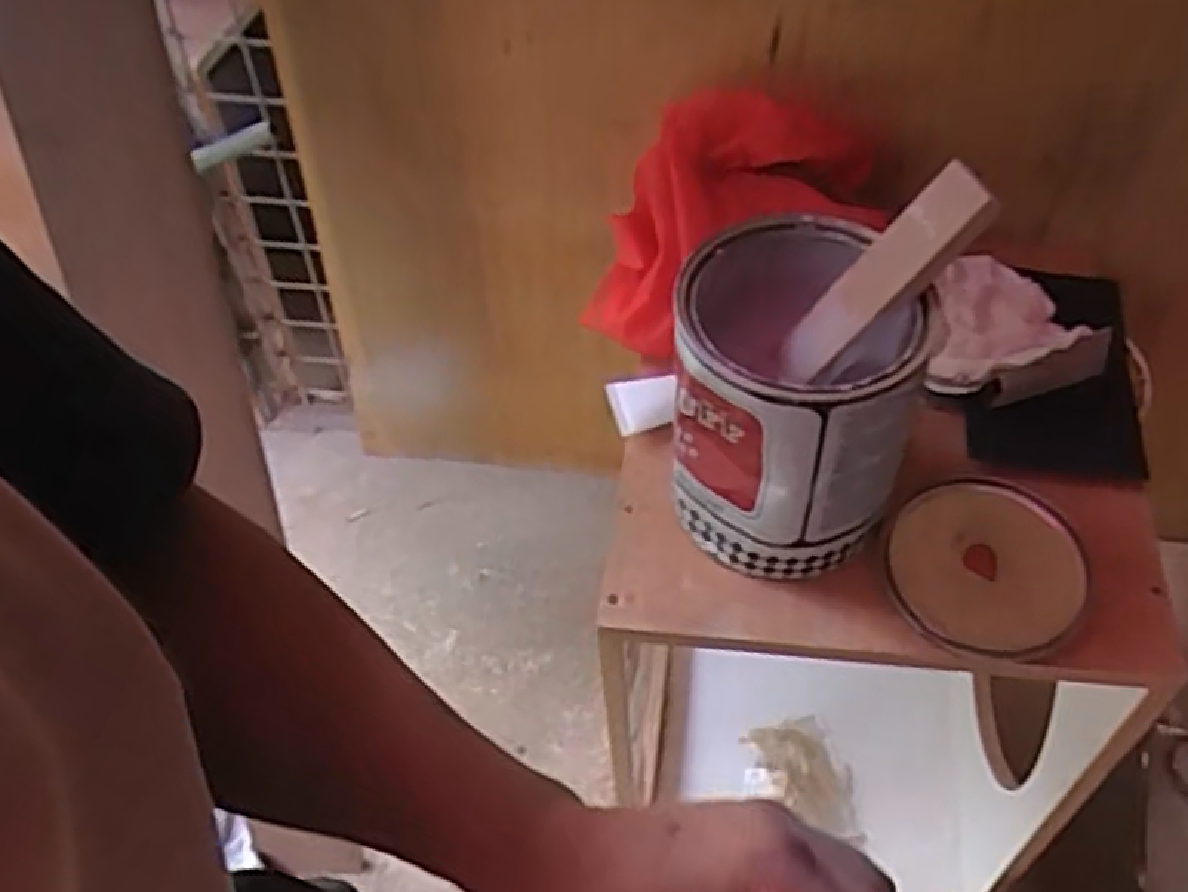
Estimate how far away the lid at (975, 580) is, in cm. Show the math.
Edges: (886, 568), (1088, 568)
Real size ≈ 14.9 cm
Size in pixels = 1088 − 886 = 202 px
Focal length ≈ 1050 px
Distance from the camera = focal length × real size ÷ size in pixels = 1050 × 14.9 ÷ 202 = 77.5 cm
